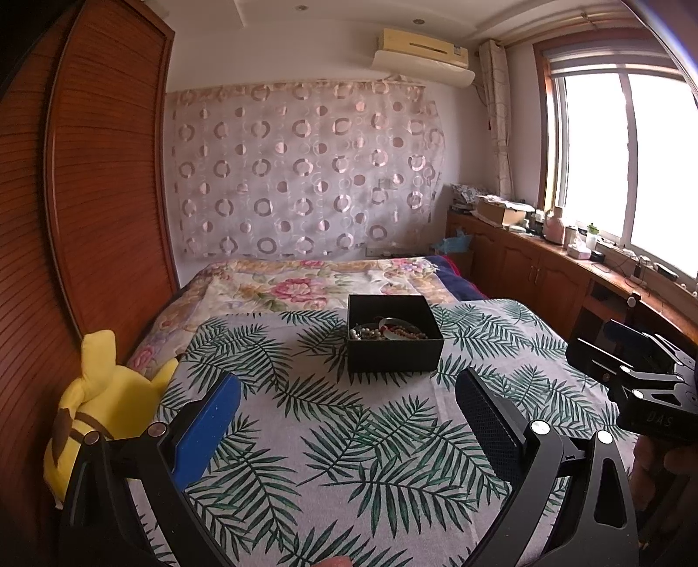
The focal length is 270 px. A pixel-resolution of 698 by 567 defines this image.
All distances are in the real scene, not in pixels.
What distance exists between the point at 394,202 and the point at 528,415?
2089mm

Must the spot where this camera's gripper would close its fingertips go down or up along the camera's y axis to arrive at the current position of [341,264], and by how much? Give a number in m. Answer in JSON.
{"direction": "up", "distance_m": 0.217}

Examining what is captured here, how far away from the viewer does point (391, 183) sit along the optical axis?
205.4 centimetres

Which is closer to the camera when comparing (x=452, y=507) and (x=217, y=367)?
(x=452, y=507)

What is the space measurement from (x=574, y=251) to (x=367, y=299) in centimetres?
139.3

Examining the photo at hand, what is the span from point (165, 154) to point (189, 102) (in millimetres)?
476

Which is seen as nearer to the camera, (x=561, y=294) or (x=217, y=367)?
(x=217, y=367)

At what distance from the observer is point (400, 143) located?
6.266 ft

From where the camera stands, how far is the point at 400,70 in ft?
5.24

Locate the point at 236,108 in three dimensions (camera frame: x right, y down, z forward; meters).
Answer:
(-0.879, -1.469, 1.574)

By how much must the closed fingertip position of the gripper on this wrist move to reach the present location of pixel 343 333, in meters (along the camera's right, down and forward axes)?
(-0.009, 0.025, 0.311)

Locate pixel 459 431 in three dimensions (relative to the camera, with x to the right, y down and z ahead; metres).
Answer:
(0.127, 0.155, 0.262)

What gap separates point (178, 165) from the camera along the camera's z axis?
165.9 cm

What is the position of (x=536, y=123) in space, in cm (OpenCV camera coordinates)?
(145.9, -135.3, 136.9)

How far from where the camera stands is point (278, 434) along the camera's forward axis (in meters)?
0.26

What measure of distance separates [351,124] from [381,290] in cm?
144.1

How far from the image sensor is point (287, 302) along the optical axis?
110.5cm

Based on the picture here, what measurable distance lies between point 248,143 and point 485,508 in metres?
2.27

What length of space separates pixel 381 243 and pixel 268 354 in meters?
2.00

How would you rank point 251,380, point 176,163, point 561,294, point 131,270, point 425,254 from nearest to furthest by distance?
point 251,380
point 131,270
point 561,294
point 176,163
point 425,254

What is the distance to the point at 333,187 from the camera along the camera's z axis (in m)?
2.01

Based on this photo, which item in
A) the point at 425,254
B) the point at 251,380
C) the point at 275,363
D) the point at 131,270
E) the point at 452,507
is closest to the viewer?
the point at 452,507

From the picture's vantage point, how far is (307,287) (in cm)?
126.9

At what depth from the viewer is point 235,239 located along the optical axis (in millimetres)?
2038

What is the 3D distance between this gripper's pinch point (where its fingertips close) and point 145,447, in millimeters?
99

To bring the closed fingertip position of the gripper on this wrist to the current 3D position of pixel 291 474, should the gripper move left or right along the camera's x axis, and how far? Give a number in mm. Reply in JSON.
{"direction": "left", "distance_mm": 56}
